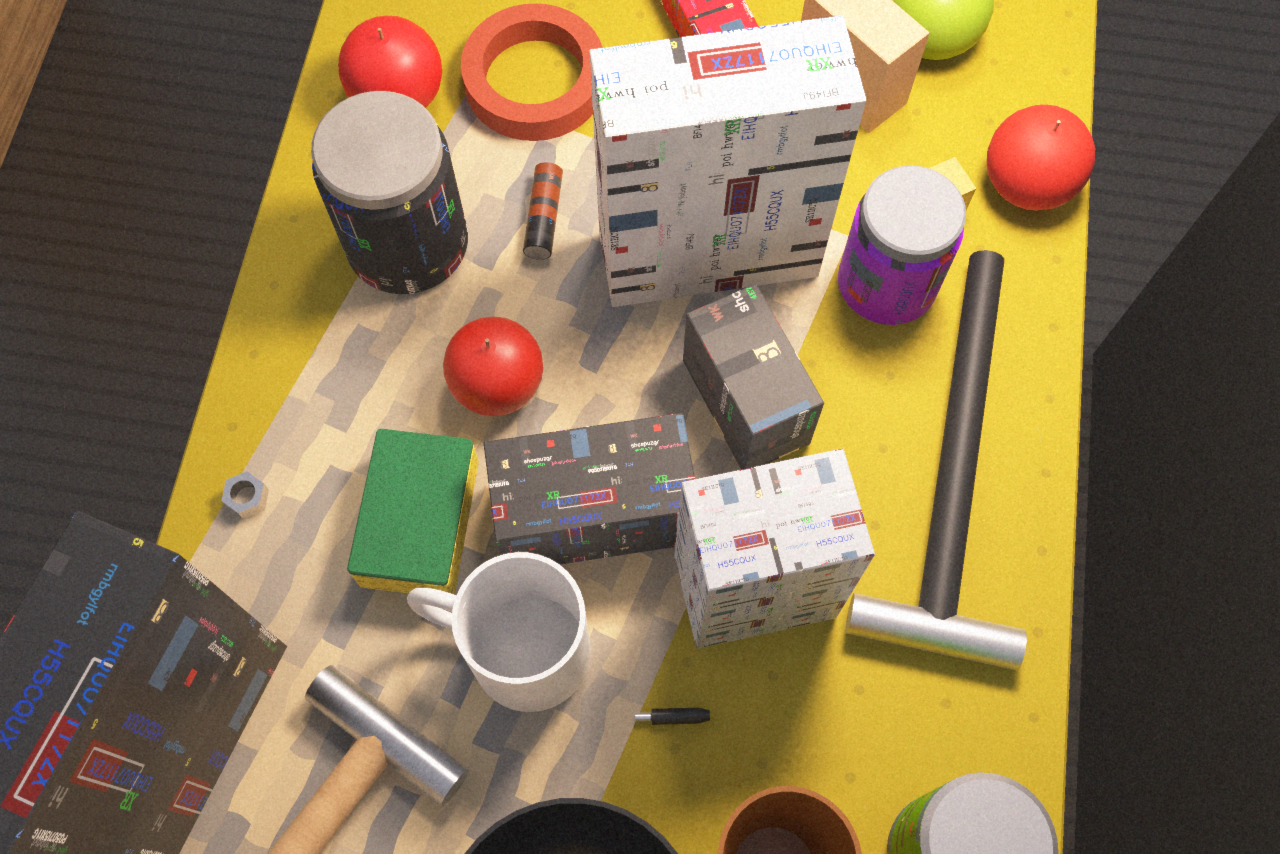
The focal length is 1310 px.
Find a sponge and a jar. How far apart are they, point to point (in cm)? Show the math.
Sponge: at (414, 512), depth ~ 84.2 cm
Jar: at (390, 191), depth ~ 82.6 cm
Offset across the image ~ 20.3 cm
Depth offset = 84.2 - 82.6 = 1.6 cm
Straight-line distance = sqrt(offset across the image**2 + depth offset**2) = sqrt(20.3**2 + 1.6**2) = 20.4 cm
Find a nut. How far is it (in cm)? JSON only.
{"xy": [239, 485], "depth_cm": 88.3}
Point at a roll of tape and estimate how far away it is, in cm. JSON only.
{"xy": [513, 33], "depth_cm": 101.1}
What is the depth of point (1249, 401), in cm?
129.1
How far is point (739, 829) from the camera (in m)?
0.760
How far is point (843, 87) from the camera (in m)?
0.753
